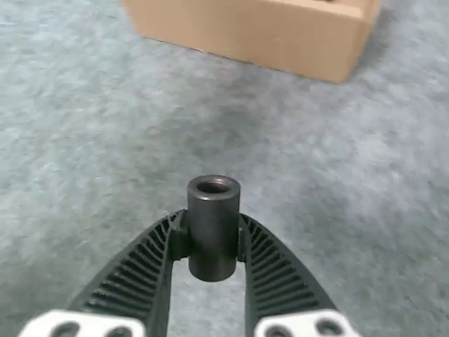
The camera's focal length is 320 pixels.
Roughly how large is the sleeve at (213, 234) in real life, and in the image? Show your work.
Actual size ~ 4.1 cm
Opposite edges: (213, 175), (213, 281)
Size in pixels = 281 - 175 = 106 px
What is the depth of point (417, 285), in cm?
19.4
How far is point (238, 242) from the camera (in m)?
0.122
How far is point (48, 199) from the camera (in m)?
0.243
